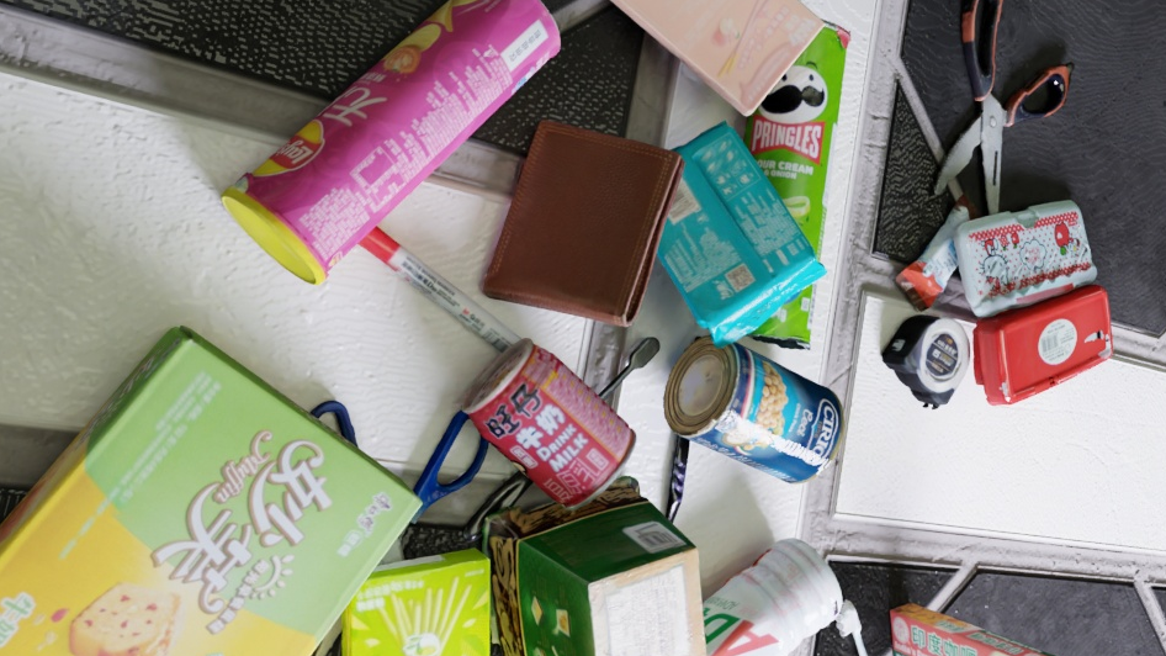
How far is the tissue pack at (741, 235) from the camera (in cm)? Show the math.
Edge pixels: (675, 150), (777, 310)
Physical size ≈ 12.7 cm
Size in pixels = √((777 - 675)² + (310 - 150)²) = 190 px
Focal length ≈ 1130 px
Depth = focal length × physical size / size in pixels = 1130 × 12.7 / 190 = 75.5 cm
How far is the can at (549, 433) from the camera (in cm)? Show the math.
Edge pixels: (487, 367), (612, 480)
Physical size ≈ 10.5 cm
Size in pixels = √((612 - 487)² + (480 - 367)²) = 169 px
Depth = focal length × physical size / size in pixels = 1130 × 10.5 / 169 = 70.2 cm
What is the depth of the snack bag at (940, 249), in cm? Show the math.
Edge pixels: (969, 211), (903, 292)
Physical size ≈ 8.8 cm
Size in pixels = √((969 - 903)² + (292 - 211)²) = 104 px
Depth = focal length × physical size / size in pixels = 1130 × 8.8 / 104 = 95.6 cm
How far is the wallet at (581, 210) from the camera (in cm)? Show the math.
Edge pixels: (609, 134), (557, 312)
Physical size ≈ 11.9 cm
Size in pixels = √((609 - 557)² + (312 - 134)²) = 185 px
Depth = focal length × physical size / size in pixels = 1130 × 11.9 / 185 = 72.7 cm
